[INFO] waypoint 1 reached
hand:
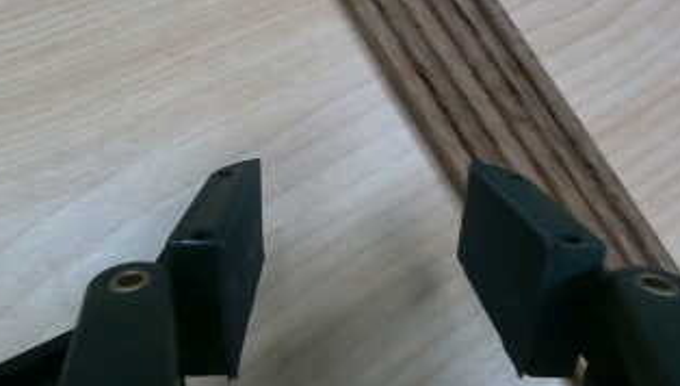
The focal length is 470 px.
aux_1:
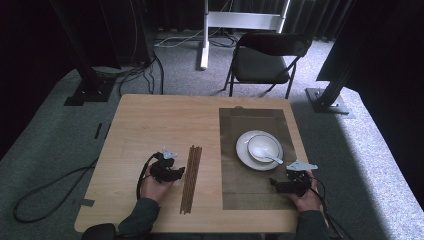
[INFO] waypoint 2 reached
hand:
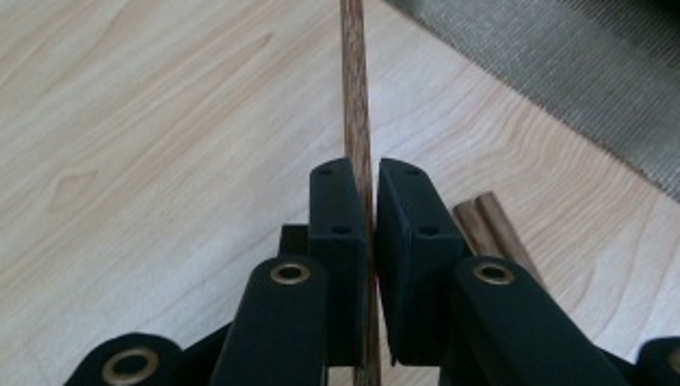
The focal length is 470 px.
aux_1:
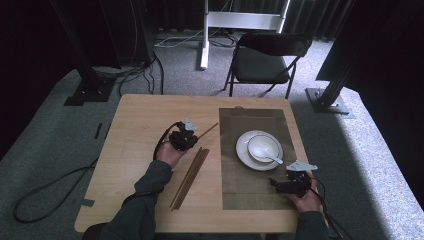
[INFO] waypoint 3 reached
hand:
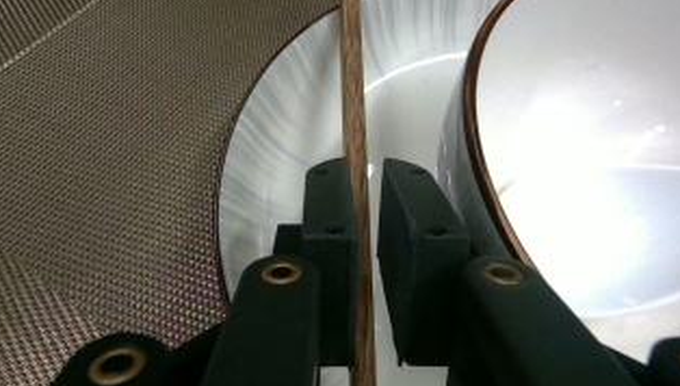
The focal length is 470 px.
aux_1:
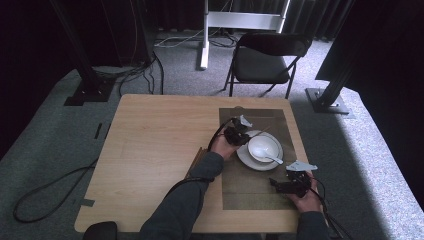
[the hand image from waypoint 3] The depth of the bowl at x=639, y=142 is 13.5 centimeters.
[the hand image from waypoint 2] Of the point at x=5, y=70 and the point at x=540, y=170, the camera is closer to the point at x=540, y=170.
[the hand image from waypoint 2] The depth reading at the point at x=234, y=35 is 20.3 centimeters.
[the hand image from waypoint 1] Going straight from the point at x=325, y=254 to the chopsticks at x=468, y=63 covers 7.1 centimeters.
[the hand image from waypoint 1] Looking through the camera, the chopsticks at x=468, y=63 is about 13.9 centimeters away.
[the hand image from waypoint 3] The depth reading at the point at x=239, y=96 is 17.8 centimeters.
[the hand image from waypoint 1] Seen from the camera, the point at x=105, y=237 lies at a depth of 11.4 centimeters.
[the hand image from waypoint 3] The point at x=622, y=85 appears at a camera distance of 13.2 centimeters.
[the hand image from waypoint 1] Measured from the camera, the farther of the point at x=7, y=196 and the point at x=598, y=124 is the point at x=598, y=124.
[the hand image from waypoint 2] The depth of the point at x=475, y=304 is 6.8 centimeters.
